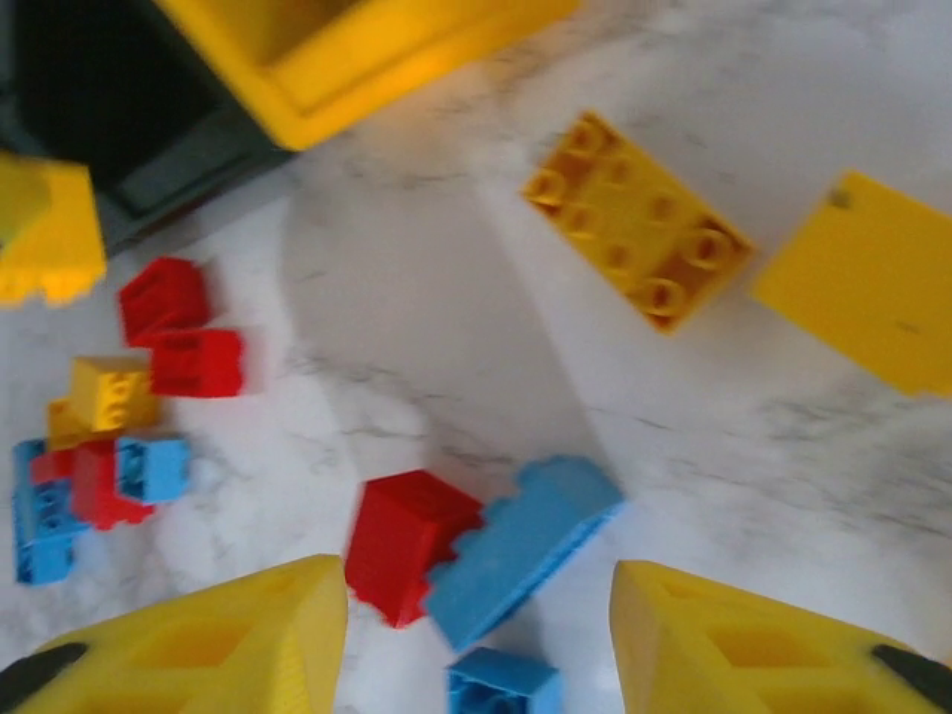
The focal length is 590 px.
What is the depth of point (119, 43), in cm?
29.0
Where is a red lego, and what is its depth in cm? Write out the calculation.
Position in the image: (411, 513)
Edges: (360, 600), (439, 481)
Apparent span = √((439 - 360)² + (600 - 481)²) = 143 px
Real span ≈ 4.8 cm
Depth = focal length × real span / apparent span = 590 × 4.8 / 143 = 19.8 cm
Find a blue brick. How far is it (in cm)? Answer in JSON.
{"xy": [533, 531], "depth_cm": 16.0}
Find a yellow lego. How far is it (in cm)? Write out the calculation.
Position in the image: (656, 241)
Edges: (591, 262), (675, 179)
Apparent span = √((675 - 591)² + (262 - 179)²) = 118 px
Real span ≈ 3.0 cm
Depth = focal length × real span / apparent span = 590 × 3.0 / 118 = 15.0 cm
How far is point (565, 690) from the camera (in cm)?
18.8
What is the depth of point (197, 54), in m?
0.201
